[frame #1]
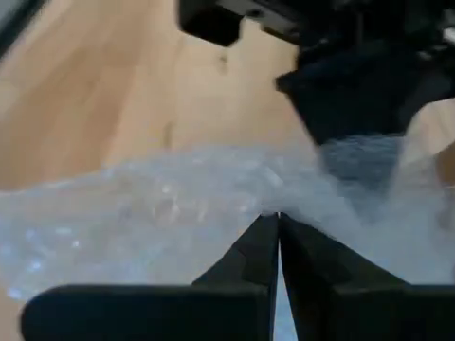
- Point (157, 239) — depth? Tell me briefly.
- The depth is 21.8 centimetres.
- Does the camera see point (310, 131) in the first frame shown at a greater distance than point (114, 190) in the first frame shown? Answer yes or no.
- No.
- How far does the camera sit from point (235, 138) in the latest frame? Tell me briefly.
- Roughly 29.2 centimetres from the viewpoint.
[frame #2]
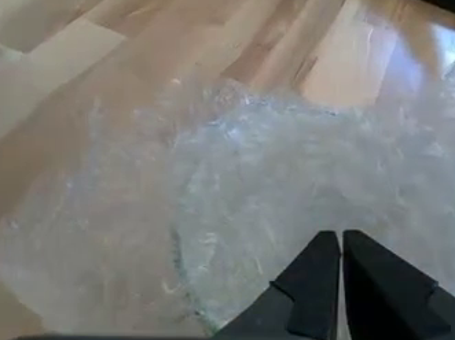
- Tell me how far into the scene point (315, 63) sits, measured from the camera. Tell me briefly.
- About 31.6 centimetres.
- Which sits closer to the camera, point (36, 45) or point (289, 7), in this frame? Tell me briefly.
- Point (36, 45) is nearer the lens.
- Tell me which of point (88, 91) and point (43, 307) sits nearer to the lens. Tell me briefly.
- Point (43, 307), it seems.
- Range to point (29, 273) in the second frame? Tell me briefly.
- Roughly 19.9 centimetres.
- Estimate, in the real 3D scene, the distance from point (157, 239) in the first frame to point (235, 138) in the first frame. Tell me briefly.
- Somewhere around 12.2 centimetres.
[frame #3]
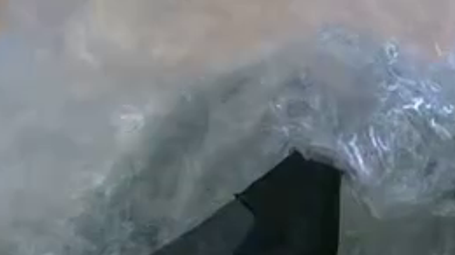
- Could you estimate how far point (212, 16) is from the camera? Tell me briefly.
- It's 26.3 centimetres away.
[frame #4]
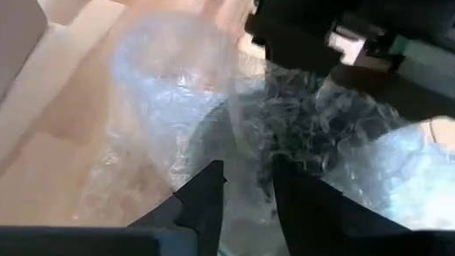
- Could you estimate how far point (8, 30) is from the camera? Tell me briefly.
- I'd say 21.6 centimetres.
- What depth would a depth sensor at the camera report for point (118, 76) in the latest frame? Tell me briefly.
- It's 23.6 centimetres away.
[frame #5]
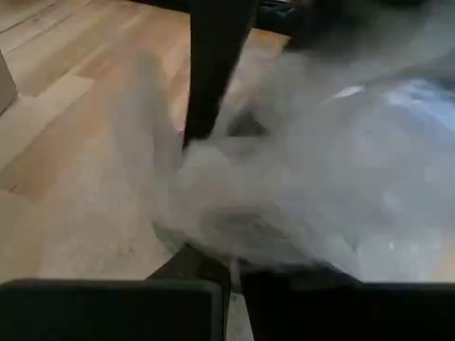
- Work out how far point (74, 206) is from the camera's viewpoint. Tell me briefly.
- About 21.4 centimetres from the camera.
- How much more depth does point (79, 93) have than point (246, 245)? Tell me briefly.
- Point (79, 93) is 21.6 centimetres farther back.
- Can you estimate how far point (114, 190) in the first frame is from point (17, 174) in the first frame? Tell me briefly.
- My estimate is 6.1 centimetres.
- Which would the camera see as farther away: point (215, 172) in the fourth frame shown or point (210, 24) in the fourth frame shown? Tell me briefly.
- Point (210, 24) in the fourth frame shown is deeper.
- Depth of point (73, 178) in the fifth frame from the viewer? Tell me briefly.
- It's about 22.9 centimetres away.
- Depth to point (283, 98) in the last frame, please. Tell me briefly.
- Roughly 10.4 centimetres.
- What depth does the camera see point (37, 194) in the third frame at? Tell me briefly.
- It's roughly 21.5 centimetres from the lens.
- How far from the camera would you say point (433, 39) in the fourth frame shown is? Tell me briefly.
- Close to 8.3 centimetres.
